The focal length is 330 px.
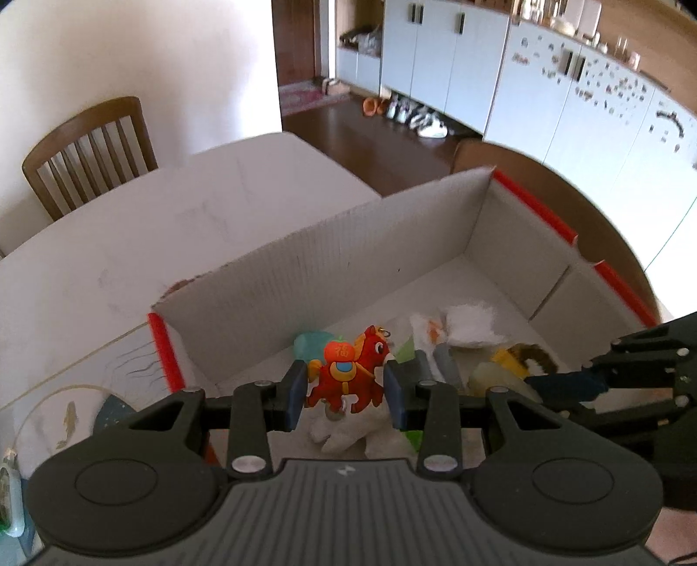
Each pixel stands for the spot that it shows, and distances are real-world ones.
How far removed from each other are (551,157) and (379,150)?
1036mm

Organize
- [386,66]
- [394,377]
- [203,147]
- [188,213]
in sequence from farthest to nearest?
[386,66] → [203,147] → [188,213] → [394,377]

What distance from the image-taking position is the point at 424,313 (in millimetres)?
284

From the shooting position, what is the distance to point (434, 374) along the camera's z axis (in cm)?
19.8

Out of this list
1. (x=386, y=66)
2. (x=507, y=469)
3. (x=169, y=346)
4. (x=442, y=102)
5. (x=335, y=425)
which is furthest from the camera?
(x=386, y=66)

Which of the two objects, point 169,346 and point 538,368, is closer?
point 169,346

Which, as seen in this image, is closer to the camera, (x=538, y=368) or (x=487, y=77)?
(x=538, y=368)

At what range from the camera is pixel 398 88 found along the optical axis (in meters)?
2.069

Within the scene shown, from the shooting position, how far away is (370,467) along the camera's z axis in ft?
0.194

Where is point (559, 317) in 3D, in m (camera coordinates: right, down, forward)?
(0.188, 0.024, 0.243)

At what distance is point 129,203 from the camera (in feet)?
1.267

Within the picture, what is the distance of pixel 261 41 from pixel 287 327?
3.794ft

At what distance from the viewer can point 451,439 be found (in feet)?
0.224

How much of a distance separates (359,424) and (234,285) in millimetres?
117

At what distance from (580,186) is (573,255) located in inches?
63.94

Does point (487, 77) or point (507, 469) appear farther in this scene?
point (487, 77)

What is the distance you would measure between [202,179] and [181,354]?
1.107ft

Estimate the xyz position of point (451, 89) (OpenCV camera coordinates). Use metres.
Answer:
(0.665, -1.272, 1.701)

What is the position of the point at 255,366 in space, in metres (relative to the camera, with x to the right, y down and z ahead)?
(-0.072, 0.061, 0.251)

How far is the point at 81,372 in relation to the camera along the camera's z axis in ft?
0.778

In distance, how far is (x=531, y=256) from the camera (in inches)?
9.79

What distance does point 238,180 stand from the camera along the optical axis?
409mm

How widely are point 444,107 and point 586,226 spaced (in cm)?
186.7
